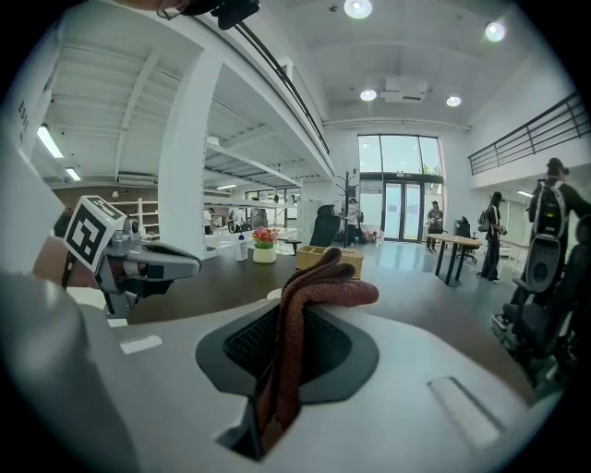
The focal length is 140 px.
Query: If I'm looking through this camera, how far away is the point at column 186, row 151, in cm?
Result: ~65.0 cm
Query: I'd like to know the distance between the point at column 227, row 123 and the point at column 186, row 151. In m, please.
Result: ~1.951 m
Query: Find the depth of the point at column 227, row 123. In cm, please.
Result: ~191.9 cm
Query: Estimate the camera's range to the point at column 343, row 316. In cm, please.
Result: ~7.1 cm
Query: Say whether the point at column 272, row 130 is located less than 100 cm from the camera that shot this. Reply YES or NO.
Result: NO
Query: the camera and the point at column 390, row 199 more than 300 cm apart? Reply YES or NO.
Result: YES
